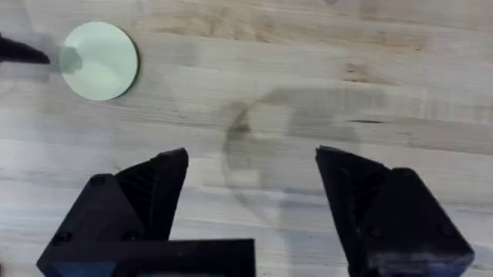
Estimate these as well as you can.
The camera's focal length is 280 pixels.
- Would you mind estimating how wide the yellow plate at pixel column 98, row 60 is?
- Just about 12.1 cm.
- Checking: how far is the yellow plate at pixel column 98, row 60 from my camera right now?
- I'd estimate 42.2 cm.
